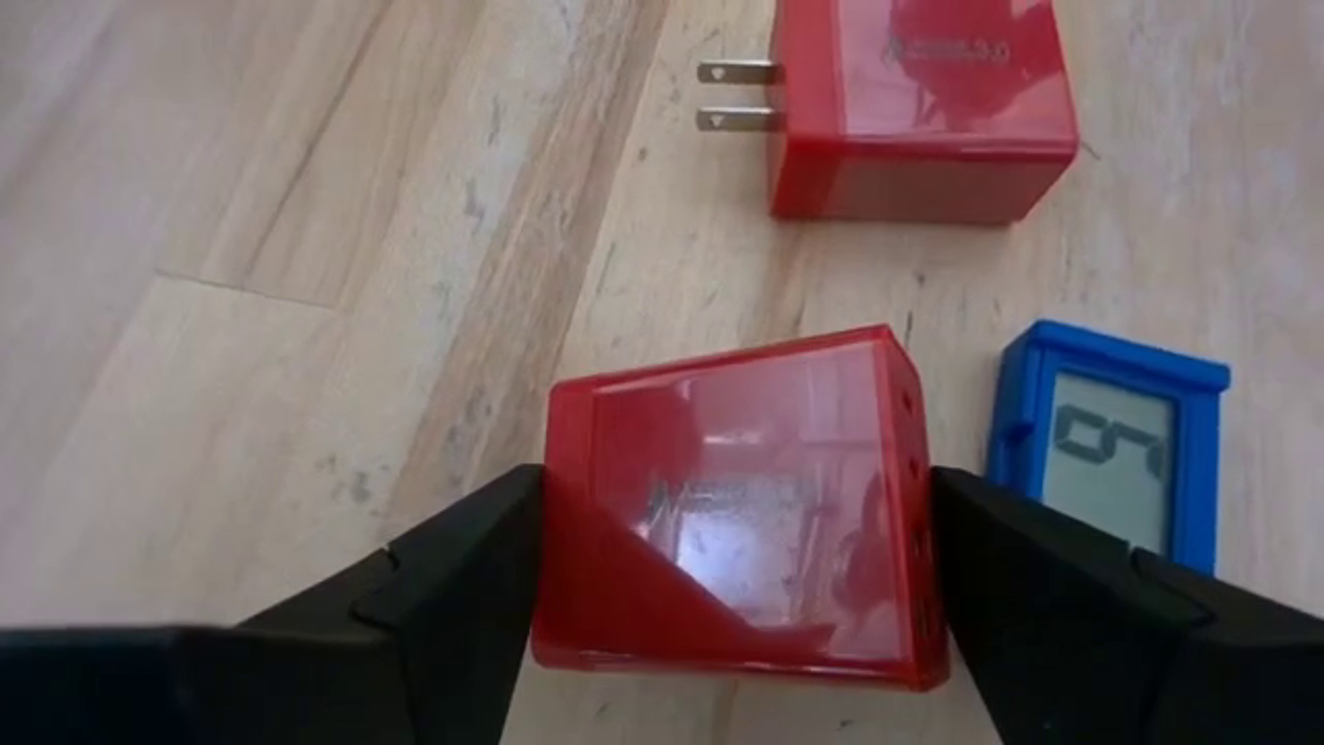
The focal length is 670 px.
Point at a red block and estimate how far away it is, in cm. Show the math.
Location: (737, 526)
Edge pixels: (739, 671), (758, 349)
Size in pixels = √((758 − 739)² + (671 − 349)²) = 323 px
Real size ≈ 4.3 cm
Distance from the camera = focal length × real size ÷ size in pixels = 670 × 4.3 ÷ 323 = 8.9 cm
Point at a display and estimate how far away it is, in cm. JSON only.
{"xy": [1105, 448], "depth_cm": 11.9}
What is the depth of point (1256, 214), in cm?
14.6
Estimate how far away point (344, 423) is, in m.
0.132
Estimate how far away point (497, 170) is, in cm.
15.2
